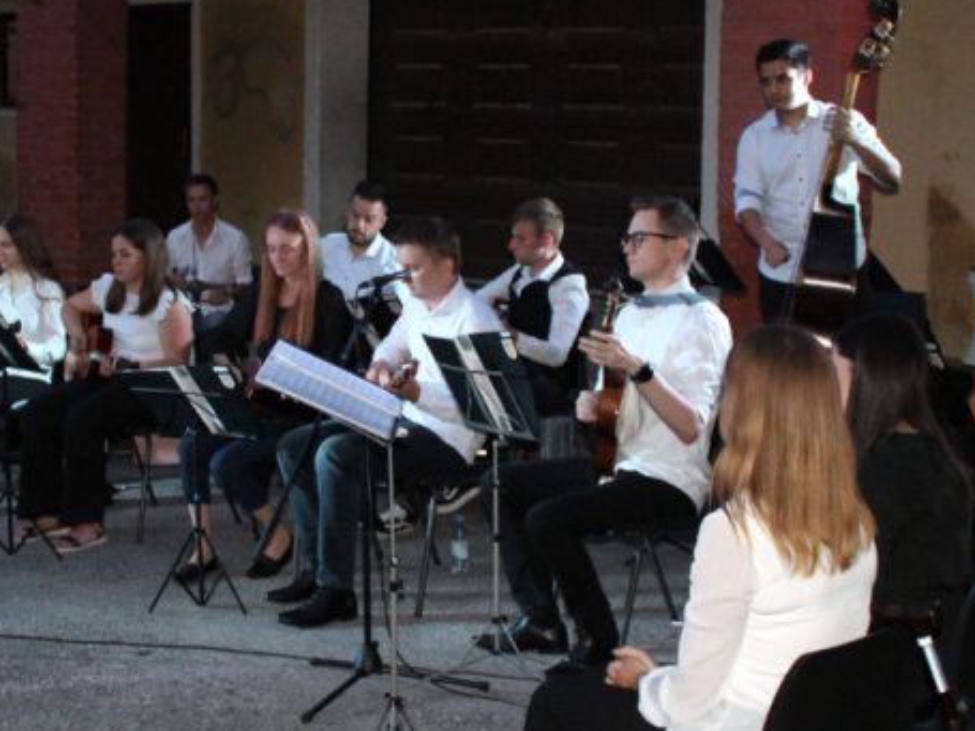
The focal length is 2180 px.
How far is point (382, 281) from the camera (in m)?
8.746
